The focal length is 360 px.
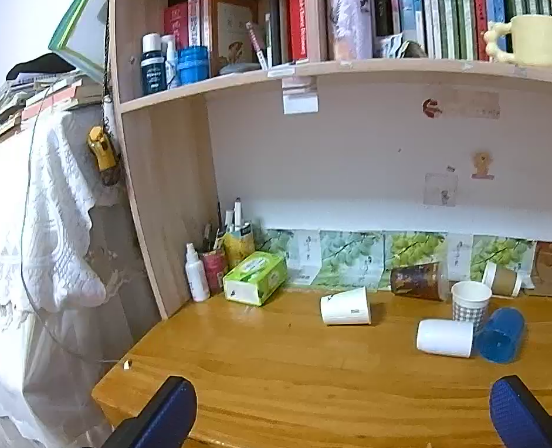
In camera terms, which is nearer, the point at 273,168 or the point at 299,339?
the point at 299,339

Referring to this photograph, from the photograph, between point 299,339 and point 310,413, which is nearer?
point 310,413

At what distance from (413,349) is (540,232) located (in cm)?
41.2

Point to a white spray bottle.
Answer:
(197,274)

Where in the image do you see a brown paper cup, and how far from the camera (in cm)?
(504, 280), 59.9 cm

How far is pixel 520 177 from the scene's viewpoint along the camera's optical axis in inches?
24.18

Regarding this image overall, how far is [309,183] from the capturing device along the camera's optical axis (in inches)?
31.82

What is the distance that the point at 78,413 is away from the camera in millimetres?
587

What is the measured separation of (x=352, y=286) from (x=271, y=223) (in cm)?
25.5

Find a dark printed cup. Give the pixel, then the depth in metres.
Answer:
(416, 280), 0.639 metres

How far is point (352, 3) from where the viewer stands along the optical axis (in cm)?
41.8

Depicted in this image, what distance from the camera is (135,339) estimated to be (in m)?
0.747

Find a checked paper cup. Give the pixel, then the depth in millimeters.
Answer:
(470, 301), 492 millimeters

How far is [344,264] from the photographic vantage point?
83.6 centimetres

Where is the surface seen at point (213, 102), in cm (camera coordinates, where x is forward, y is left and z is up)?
(83.3, 15.8, 29.5)

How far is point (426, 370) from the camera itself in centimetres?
46.9

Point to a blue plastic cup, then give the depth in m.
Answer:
(501, 334), 0.438 m

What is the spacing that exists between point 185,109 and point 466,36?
0.579m

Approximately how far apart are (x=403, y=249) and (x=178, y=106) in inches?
23.27

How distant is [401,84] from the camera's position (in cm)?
66.0

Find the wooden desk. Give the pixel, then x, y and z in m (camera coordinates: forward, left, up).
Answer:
[339,401], at (0.446, -0.082, -0.243)

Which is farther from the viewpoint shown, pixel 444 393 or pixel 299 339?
pixel 299 339

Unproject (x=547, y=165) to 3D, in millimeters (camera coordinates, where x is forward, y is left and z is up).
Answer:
(579, -543, 143)
